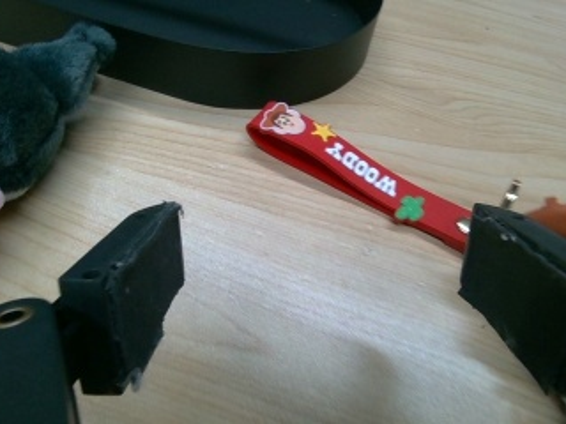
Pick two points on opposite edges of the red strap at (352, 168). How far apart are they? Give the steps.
Real size ≈ 9.2 cm
Endpoints: (255, 117), (460, 225)
Apparent size = sqrt((460 - 255)^2 + (225 - 117)^2) = 232 px
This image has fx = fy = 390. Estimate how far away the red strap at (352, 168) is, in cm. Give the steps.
Depth = focal length * real size / apparent size = 390 * 9.2 / 232 = 15.5 cm
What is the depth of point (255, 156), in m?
0.166
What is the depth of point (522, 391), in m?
0.119
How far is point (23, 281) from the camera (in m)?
0.122
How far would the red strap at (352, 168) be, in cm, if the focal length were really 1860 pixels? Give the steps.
Depth = focal length * real size / apparent size = 1860 * 9.2 / 232 = 73.8 cm
